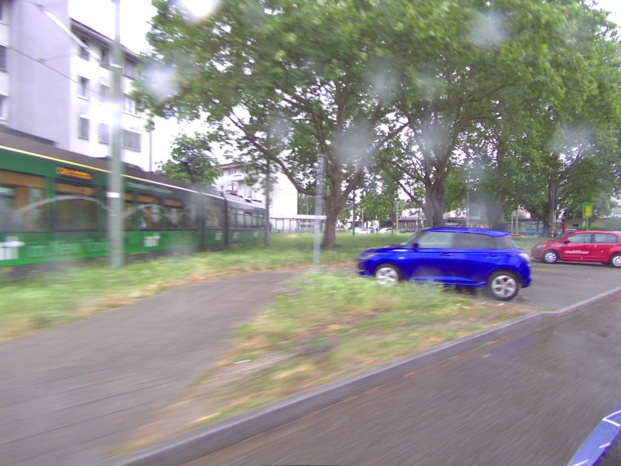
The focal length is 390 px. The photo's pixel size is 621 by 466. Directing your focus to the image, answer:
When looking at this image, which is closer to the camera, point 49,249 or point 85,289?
point 85,289

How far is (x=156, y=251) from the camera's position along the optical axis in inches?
540

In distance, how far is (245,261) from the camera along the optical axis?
449 inches

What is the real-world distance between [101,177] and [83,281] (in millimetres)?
4629

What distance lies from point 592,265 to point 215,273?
1537cm

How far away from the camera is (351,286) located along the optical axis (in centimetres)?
730

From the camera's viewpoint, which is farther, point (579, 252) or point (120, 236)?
point (579, 252)

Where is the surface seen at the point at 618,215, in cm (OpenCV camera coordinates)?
(5366, -296, 6790)

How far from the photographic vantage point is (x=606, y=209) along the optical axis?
6320 centimetres

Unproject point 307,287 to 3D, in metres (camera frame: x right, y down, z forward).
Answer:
(-0.06, 0.94, 7.00)

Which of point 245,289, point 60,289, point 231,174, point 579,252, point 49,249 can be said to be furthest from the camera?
point 231,174

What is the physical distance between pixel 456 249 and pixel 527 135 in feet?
71.2

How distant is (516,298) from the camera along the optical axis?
27.1 ft

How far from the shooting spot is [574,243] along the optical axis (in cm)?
1667

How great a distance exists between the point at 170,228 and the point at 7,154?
23.2 feet

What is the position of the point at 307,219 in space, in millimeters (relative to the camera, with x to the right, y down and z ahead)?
(-576, -2172, 63775)

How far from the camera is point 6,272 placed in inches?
308

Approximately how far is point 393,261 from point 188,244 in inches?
404

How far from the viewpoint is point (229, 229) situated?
862 inches

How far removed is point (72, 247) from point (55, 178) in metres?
1.70

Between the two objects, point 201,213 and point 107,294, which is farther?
point 201,213

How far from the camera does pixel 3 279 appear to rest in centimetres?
652

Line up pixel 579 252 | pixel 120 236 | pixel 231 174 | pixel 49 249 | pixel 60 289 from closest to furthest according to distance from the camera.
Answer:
1. pixel 60 289
2. pixel 49 249
3. pixel 120 236
4. pixel 579 252
5. pixel 231 174
